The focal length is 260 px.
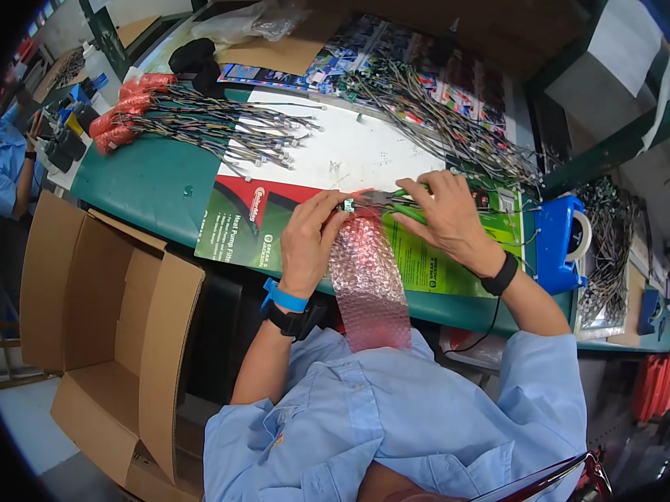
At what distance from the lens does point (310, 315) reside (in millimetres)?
361

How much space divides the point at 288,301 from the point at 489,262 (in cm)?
26.2

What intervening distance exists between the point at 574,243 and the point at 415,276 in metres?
0.358

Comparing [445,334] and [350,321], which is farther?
[445,334]

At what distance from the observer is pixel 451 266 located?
40.0 centimetres

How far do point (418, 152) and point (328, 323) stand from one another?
38.1 centimetres

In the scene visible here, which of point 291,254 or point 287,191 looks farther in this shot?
point 287,191

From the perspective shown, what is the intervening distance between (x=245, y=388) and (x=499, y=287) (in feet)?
1.220

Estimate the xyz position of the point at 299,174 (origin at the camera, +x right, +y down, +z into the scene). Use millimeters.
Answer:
(-58, -120, 394)

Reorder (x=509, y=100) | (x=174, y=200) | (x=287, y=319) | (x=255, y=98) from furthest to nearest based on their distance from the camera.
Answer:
1. (x=509, y=100)
2. (x=255, y=98)
3. (x=174, y=200)
4. (x=287, y=319)

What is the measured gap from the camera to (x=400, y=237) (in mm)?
393

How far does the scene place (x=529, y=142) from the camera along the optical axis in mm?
441

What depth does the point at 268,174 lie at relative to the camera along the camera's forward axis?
0.387 metres

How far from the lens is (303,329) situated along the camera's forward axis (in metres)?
0.365

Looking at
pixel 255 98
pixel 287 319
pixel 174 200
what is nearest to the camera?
pixel 287 319

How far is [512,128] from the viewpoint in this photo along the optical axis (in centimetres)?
44.0

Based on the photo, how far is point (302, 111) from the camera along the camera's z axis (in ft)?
1.351

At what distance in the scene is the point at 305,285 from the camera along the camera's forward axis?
320 millimetres

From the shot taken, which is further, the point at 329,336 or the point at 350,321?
the point at 329,336

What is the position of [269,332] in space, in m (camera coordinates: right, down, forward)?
(-0.089, 0.108, 0.323)

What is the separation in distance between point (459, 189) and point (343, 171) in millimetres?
190

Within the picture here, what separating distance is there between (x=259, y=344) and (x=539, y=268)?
537 millimetres

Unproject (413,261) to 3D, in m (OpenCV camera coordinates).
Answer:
(0.122, 0.017, 0.388)
